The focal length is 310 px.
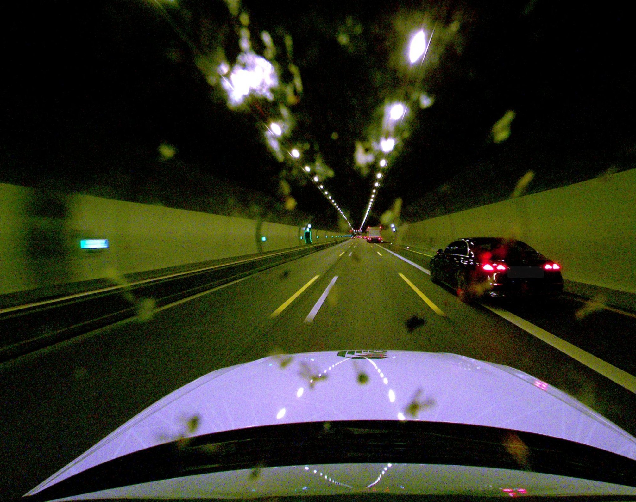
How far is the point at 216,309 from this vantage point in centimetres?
667

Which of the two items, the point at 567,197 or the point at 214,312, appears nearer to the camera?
the point at 214,312

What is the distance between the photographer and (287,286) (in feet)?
30.8

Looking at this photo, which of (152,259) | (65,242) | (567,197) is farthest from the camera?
(152,259)

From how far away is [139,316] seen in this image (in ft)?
21.1

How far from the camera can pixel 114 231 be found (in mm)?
13753

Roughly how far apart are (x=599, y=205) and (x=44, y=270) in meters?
16.7

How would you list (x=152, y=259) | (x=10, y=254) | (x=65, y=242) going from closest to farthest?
(x=10, y=254) < (x=65, y=242) < (x=152, y=259)

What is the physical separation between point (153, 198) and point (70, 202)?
4.00 metres

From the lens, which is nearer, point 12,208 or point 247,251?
point 12,208

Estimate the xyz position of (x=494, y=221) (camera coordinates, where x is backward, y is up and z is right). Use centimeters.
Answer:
(-1437, 146, 894)

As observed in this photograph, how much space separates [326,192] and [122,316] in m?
36.4

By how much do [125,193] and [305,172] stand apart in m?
16.8

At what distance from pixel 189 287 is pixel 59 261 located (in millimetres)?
5592

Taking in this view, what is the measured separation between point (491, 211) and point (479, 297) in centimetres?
1074

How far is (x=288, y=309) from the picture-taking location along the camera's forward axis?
6483 millimetres

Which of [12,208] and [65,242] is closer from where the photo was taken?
[12,208]

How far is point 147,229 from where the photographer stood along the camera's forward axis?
15555 millimetres

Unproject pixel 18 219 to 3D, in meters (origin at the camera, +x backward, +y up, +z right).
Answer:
(-10.22, 0.96, -8.62)

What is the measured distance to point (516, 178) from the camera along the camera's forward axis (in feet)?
36.3

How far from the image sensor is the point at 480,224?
1622cm

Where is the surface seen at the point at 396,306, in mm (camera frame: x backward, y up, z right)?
(-6369, -1157, 1682)

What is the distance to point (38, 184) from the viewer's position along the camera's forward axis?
10.5 meters
